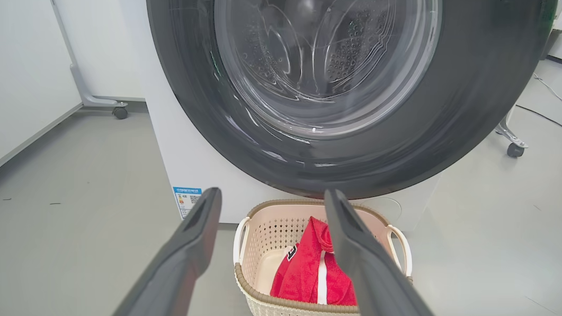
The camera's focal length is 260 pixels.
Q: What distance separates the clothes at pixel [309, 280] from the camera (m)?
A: approximately 0.442 meters
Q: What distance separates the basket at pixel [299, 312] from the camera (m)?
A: approximately 0.360 meters
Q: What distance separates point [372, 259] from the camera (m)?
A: approximately 0.070 meters
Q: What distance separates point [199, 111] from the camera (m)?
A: approximately 0.431 meters
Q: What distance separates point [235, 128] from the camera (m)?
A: approximately 0.449 meters
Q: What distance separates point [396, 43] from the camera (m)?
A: approximately 0.408 meters
